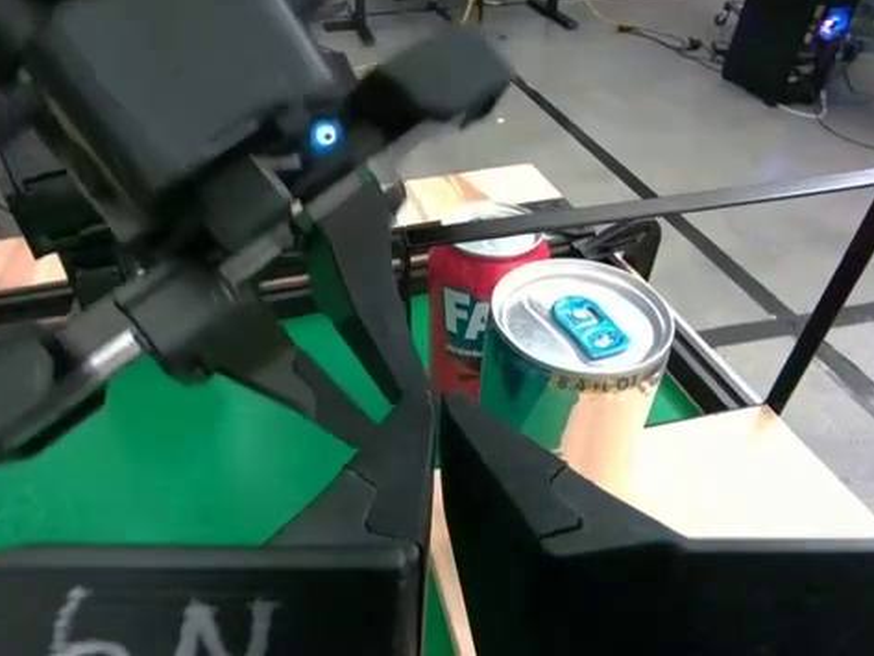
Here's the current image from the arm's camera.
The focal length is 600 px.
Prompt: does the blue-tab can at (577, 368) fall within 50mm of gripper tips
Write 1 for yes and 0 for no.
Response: 0

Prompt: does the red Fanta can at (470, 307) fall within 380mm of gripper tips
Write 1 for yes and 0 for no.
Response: 1

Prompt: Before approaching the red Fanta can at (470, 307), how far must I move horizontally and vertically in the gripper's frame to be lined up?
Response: right 32mm, down 48mm

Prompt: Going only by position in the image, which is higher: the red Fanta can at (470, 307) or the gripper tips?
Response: the red Fanta can at (470, 307)

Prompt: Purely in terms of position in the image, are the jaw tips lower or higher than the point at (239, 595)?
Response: higher

